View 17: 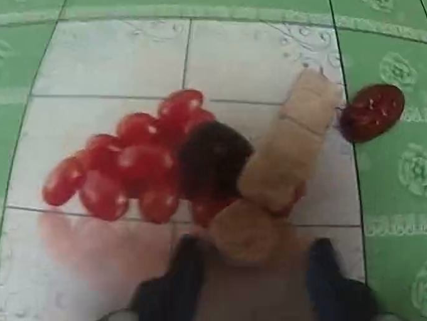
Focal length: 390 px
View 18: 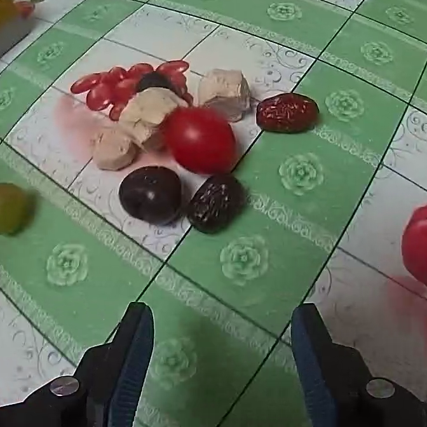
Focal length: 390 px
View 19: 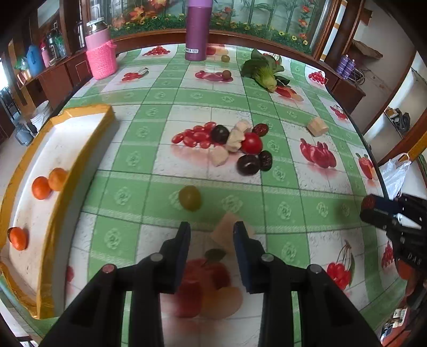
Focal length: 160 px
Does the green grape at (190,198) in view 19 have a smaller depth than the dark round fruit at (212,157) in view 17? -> no
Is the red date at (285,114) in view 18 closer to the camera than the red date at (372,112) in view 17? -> no
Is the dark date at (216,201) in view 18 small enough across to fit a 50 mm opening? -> yes
